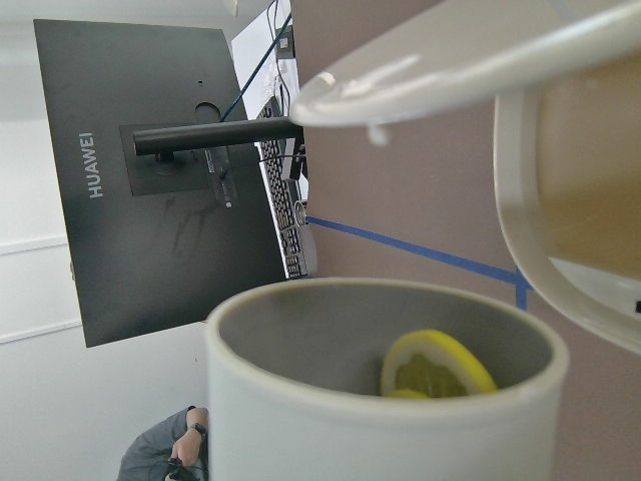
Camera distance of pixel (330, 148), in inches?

~24.4 inches

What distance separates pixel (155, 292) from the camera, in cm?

~70.4 centimetres

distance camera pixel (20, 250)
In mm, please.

~2223 millimetres

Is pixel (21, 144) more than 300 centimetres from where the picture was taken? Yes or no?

No

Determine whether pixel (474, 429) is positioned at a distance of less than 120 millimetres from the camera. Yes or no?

Yes

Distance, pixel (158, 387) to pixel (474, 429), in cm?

~276.9 centimetres

